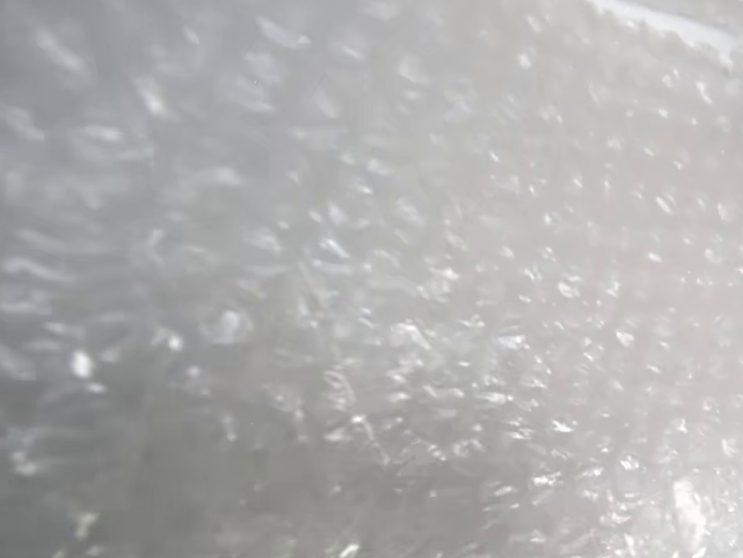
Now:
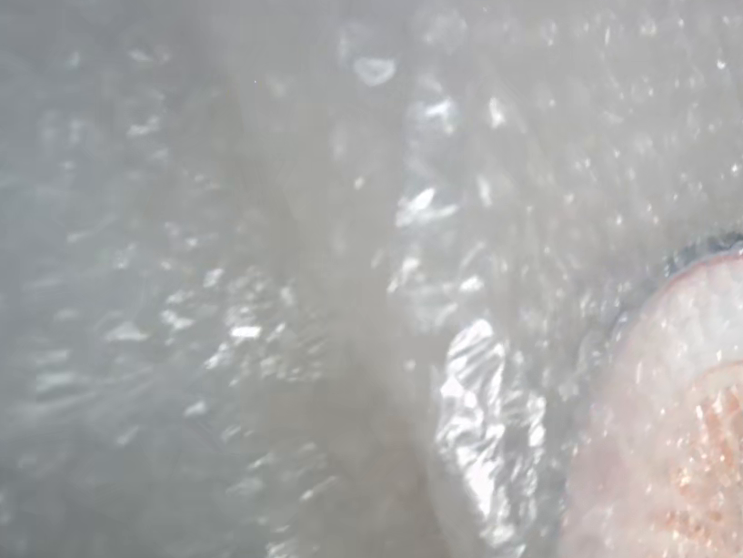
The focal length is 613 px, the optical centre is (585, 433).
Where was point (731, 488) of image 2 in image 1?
moved
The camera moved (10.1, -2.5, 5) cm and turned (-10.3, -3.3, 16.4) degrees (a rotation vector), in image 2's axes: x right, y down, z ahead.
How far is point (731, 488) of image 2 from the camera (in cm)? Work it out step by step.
Match in image 1: it moved, so can't triangulate
Depth ≈ 17.7 cm
